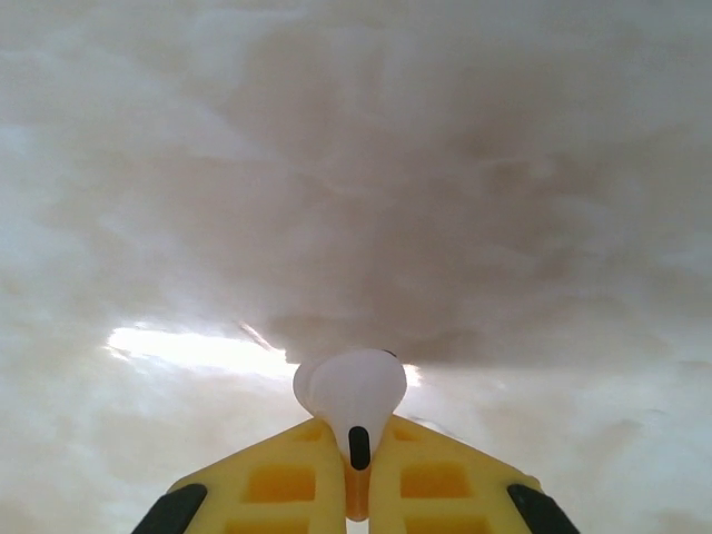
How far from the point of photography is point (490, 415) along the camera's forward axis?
11.4cm

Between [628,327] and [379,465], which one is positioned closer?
[379,465]

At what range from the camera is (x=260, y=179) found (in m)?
0.095

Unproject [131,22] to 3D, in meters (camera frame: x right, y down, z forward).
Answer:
(-0.044, -0.049, 0.085)

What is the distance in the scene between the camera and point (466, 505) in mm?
59

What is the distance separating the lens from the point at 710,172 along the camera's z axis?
9.3cm

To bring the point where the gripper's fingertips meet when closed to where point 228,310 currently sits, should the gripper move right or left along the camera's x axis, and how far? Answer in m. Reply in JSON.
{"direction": "left", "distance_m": 0.031}

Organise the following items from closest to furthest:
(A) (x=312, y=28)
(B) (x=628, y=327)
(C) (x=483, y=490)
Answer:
(C) (x=483, y=490) < (A) (x=312, y=28) < (B) (x=628, y=327)

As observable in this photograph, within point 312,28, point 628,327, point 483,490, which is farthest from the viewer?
point 628,327

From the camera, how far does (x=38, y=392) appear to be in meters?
0.113

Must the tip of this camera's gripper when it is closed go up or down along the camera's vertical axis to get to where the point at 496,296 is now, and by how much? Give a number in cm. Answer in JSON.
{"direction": "up", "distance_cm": 2.9}

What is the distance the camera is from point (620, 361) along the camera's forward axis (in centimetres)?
10.8

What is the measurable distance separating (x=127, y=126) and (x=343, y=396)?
2.90 inches

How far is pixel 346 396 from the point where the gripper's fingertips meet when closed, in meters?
0.009

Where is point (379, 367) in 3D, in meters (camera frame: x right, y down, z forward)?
(0.006, 0.023, 0.104)

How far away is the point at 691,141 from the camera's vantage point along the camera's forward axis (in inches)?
3.58

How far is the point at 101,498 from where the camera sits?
125mm

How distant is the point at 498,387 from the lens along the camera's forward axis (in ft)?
0.364

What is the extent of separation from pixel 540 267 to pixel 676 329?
39mm

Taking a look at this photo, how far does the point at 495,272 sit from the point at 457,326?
0.016m

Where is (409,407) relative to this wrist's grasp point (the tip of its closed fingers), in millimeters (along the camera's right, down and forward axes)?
(13, 0, 20)

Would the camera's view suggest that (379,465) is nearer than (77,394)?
Yes

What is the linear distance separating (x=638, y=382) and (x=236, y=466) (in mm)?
100

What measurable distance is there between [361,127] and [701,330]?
0.095 m

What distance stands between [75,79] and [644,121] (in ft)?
0.385

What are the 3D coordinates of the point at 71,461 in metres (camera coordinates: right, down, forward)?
(-0.079, 0.053, 0.120)

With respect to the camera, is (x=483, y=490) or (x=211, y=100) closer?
(x=483, y=490)
